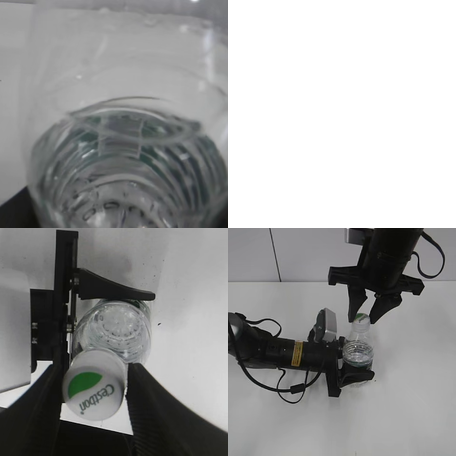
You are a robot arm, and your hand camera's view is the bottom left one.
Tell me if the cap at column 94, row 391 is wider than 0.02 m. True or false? True.
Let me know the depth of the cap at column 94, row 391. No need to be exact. 0.11 m.
